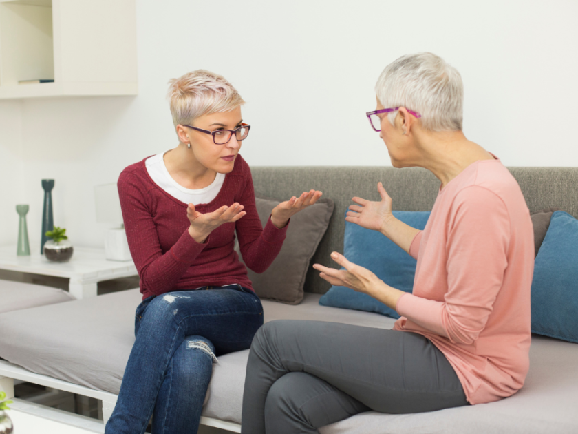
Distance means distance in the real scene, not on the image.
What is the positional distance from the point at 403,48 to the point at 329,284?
1.00 meters

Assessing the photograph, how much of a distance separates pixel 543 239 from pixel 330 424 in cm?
96

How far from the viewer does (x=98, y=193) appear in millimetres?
2838

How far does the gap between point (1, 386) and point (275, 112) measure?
5.23 ft

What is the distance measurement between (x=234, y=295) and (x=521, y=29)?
1.39 m

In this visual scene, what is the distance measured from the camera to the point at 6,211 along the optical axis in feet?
11.5

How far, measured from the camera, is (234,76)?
2.77 meters

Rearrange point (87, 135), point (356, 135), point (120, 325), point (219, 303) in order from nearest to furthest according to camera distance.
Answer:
point (219, 303) < point (120, 325) < point (356, 135) < point (87, 135)

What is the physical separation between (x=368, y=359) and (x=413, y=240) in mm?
429

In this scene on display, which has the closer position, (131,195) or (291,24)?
(131,195)

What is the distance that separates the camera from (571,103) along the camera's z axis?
201cm

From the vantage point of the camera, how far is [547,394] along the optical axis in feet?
4.37

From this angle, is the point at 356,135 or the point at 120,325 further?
the point at 356,135

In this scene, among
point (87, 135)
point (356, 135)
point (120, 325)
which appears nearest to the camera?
point (120, 325)

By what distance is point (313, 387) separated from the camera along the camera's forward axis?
51.7 inches

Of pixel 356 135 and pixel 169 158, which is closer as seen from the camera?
pixel 169 158

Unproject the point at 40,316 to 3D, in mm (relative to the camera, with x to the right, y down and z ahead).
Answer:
(-917, 368, 2115)

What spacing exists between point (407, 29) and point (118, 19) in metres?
1.56

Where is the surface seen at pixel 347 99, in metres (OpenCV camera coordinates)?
(0.25, -0.50, 2.47)

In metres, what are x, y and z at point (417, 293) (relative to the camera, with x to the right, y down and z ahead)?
(0.29, 0.17, 1.30)

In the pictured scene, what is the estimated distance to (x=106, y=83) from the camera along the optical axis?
2.98 meters

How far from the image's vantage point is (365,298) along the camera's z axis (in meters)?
2.12

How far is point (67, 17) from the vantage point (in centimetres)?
280
